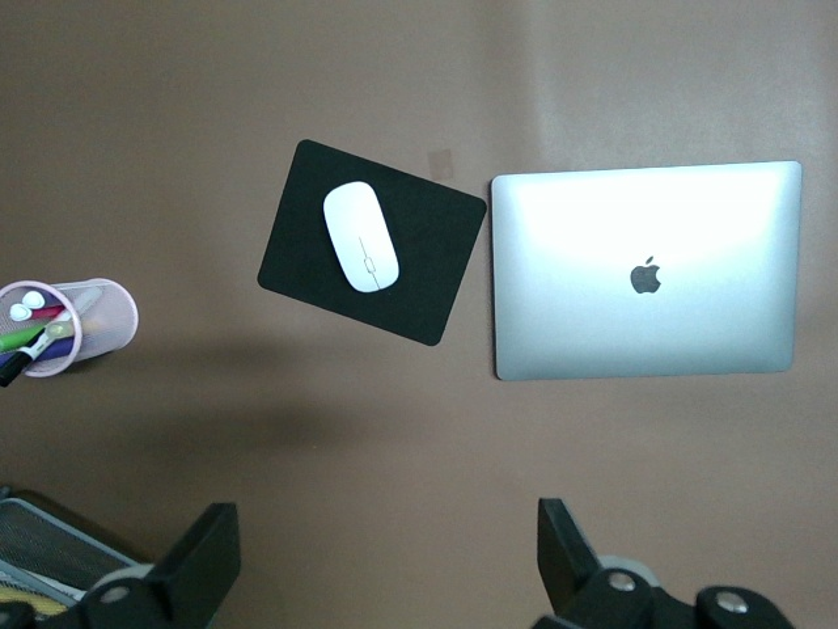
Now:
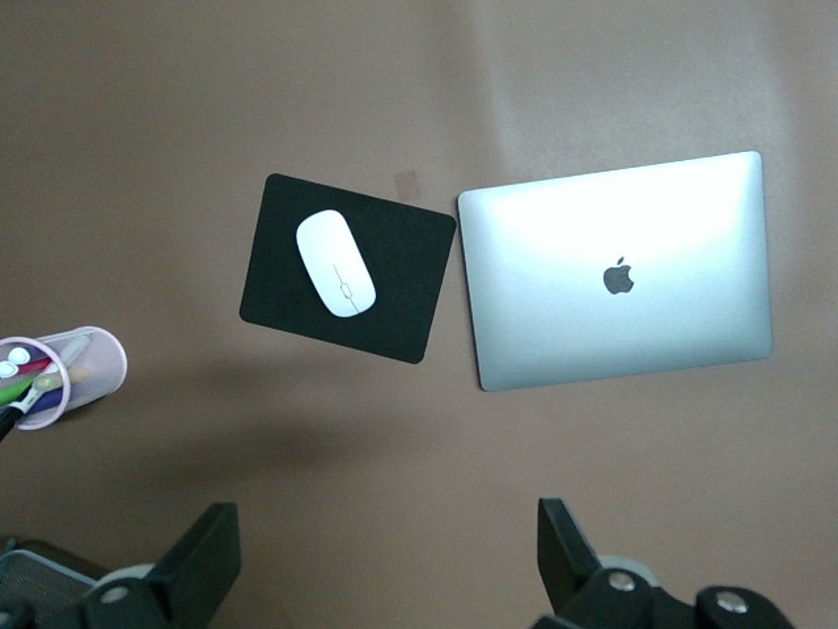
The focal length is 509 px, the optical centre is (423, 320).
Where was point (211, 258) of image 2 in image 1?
[234, 221]
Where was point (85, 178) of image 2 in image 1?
[112, 127]
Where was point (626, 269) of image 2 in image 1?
[654, 269]
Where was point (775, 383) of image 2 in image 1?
[791, 397]
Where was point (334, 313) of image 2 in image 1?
[355, 287]
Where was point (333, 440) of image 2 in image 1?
[341, 416]
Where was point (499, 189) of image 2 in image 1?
[534, 176]
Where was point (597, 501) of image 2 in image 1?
[601, 500]
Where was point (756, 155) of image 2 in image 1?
[796, 165]
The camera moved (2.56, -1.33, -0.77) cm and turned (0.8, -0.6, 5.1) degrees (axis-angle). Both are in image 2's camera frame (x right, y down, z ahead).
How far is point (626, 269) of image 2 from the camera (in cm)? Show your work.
Same point in image 1: (654, 269)
Lens distortion: small
Corrected for the turn = (654, 269) rotated by (-0.8, 0.6, -5.1) degrees = (655, 255)
Disparity in x = 655 − 626 = 29 px
Pixels from centre = 655 − 423 = 232 px
Depth = (focal length × move right − pixels from centre × move ahead) / disparity = (509 × 2.56 − 232 × (-0.77)) / 29 = (1303.04 − (-178.64)) / 29 = 1481.68 / 29 = 51.1 cm
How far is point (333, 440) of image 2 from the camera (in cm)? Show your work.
Same point in image 1: (341, 416)
Lens distortion: small
Corrected for the turn = (341, 416) rotated by (-0.8, 0.6, -5.1) degrees = (355, 430)
Disparity in x = 355 − 333 = 22 px
Pixels from centre = 355 − 423 = -68 px
Depth = (focal length × move right − pixels from centre × move ahead) / disparity = (509 × 2.56 − (-68) × (-0.77)) / 22 = (1303.04 − 52.36) / 22 = 1250.68 / 22 = 56.8 cm
